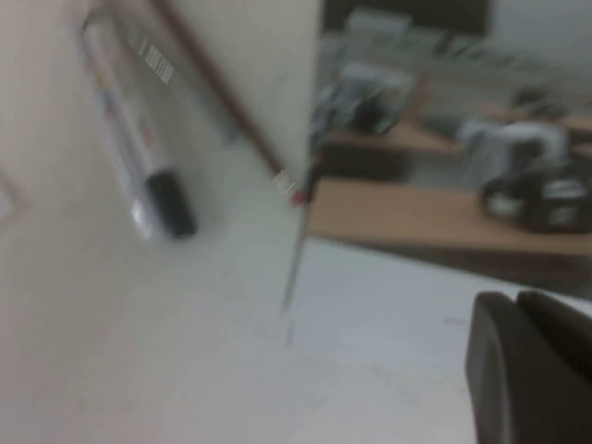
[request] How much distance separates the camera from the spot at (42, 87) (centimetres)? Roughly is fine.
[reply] It's roughly 34 centimetres from the lens.
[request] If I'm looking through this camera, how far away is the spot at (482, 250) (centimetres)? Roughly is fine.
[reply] Close to 30 centimetres.
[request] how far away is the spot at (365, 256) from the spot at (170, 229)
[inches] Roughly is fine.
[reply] My estimate is 4 inches.
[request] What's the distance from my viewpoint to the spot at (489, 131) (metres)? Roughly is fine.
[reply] I'd say 0.31 metres.
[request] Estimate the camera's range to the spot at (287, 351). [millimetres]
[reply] The spot at (287, 351) sits about 296 millimetres away.
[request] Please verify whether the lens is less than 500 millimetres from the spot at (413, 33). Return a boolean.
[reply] true
